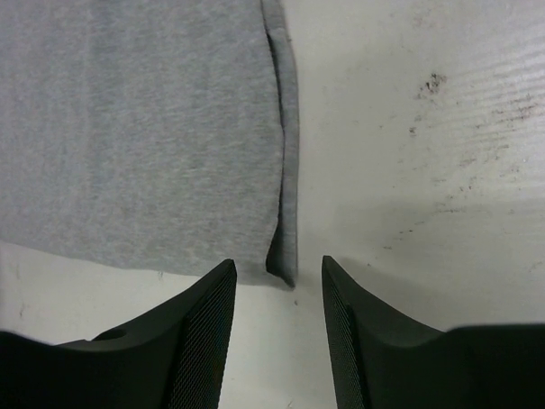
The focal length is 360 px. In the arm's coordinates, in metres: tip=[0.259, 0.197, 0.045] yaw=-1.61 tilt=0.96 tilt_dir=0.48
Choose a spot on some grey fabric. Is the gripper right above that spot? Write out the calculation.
Grey fabric: at (149, 112)
Where the gripper would land: (315, 254)
Gap right in the picture ~ -0.121 m
Gap up in the picture ~ 0.084 m
Picture right, in the arm's axes = (cos(yaw), sin(yaw)) = (cos(-1.61), sin(-1.61)) = (-0.039, -0.999)
Picture up, in the arm's axes = (-sin(yaw), cos(yaw)) = (0.999, -0.039)
Move = gap right * picture right + gap up * picture up = -0.121 * (-0.039, -0.999) + 0.084 * (0.999, -0.039) = (0.089, 0.118) m
Target = tip + move = (0.259, 0.197) + (0.089, 0.118) = (0.348, 0.315) m
Distance to move = sqrt(0.089**2 + 0.118**2) = 0.148 m
Lined up (within 0.02 m)? 0.148 >= 0.02, so no
